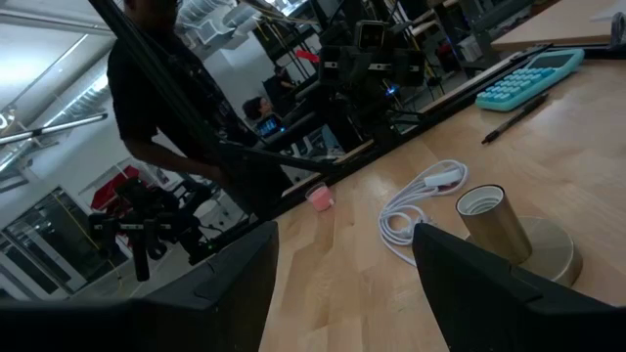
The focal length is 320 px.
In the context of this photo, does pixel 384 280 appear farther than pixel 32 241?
No

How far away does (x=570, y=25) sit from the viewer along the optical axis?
743 millimetres

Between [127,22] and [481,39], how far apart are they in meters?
2.497

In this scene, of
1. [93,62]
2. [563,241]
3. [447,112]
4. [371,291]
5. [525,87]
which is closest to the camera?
[563,241]

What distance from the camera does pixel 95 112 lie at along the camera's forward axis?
4.422 m

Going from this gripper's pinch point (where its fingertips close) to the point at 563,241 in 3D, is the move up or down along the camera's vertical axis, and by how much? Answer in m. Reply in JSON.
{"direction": "down", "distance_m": 0.035}

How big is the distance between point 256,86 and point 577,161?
4603mm

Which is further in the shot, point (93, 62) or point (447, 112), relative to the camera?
point (93, 62)

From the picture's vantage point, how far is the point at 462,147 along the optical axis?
552mm

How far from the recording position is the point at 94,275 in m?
4.815

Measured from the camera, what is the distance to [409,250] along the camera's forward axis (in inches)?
15.62

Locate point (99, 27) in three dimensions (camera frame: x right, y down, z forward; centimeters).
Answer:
(-233.6, -162.3, 340.5)

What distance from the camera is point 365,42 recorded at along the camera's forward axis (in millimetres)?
562

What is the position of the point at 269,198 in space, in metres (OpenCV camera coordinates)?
(-0.120, 0.058, 0.851)

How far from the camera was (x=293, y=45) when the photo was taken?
445.9cm

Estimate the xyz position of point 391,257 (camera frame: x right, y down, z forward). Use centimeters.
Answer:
(9.9, 10.3, 40.8)

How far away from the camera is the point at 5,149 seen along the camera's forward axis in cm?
410.6

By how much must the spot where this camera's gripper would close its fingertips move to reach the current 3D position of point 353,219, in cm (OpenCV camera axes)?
(5.9, 5.7, 45.9)

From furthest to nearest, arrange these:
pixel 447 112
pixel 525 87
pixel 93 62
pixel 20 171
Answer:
pixel 20 171 > pixel 93 62 > pixel 447 112 > pixel 525 87

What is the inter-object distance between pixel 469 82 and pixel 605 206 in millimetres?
596

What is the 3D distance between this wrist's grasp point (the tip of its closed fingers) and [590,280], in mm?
245

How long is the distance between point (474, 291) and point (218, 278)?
56 mm

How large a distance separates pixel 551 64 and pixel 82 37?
4.481 m

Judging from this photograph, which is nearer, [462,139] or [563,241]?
[563,241]

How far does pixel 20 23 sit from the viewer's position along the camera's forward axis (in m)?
2.787

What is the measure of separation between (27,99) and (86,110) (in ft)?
2.224

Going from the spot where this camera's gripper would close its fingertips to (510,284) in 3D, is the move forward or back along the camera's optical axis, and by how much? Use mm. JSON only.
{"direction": "back", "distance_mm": 47}
